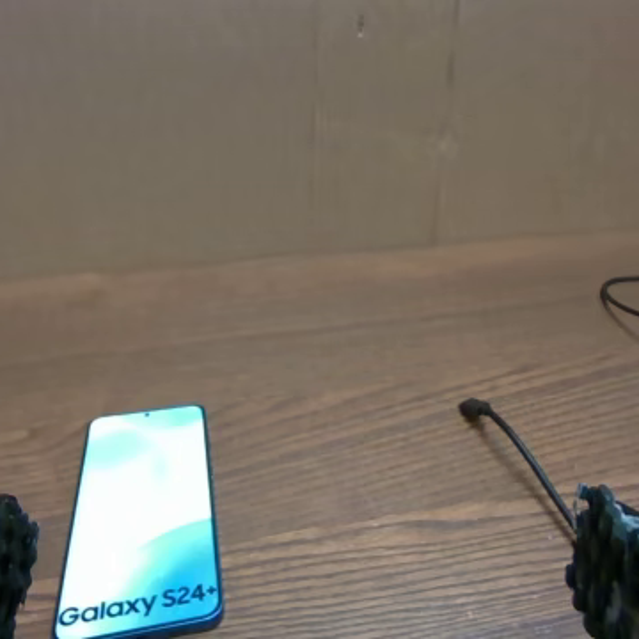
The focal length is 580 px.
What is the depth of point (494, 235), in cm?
69.1
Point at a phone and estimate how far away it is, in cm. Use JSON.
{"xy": [139, 591], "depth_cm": 26.7}
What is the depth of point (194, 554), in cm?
28.5
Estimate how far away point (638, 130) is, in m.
0.67
